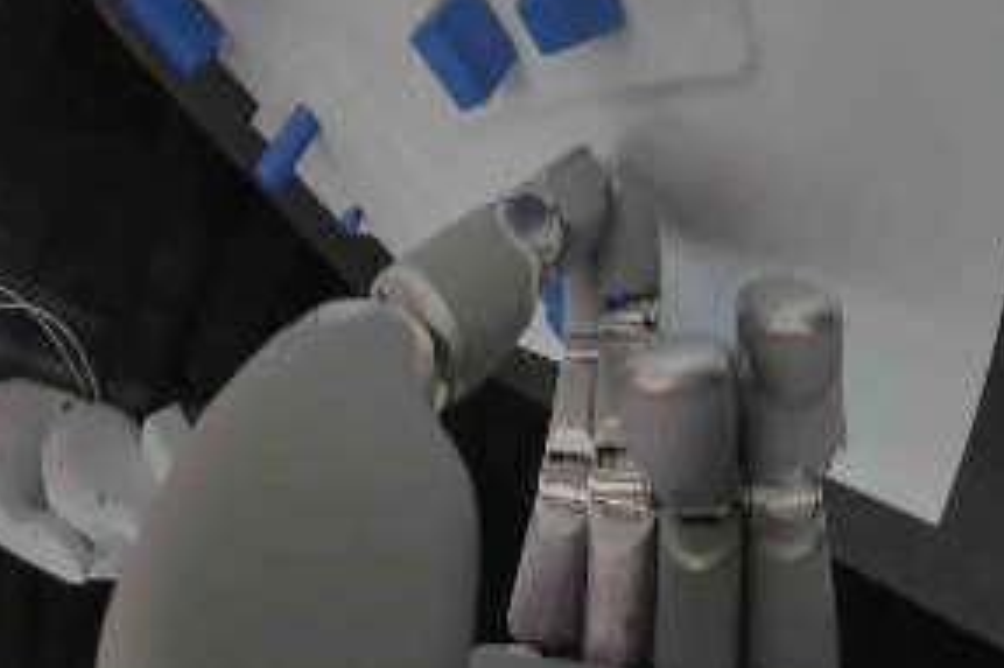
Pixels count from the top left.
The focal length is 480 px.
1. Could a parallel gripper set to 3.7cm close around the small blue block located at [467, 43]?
Yes
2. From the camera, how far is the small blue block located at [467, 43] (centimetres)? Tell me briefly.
Around 9.9cm.
